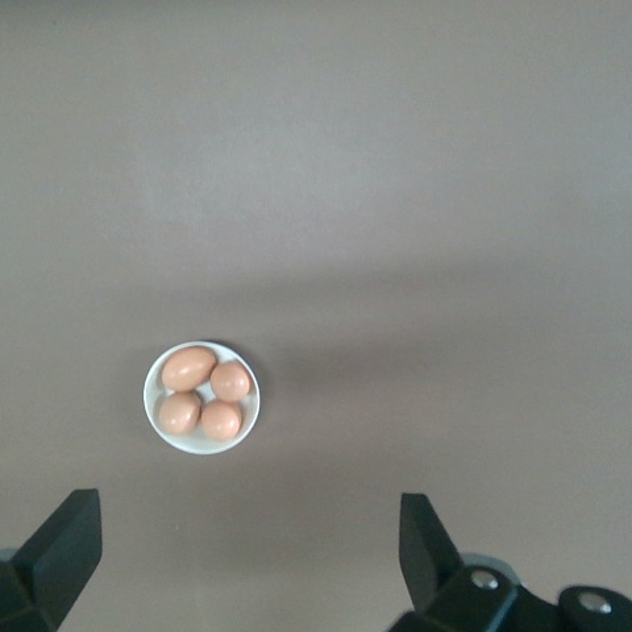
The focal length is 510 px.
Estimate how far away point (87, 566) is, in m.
0.14
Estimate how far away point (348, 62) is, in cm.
49.7
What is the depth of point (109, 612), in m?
0.62
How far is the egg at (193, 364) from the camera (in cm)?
52.8
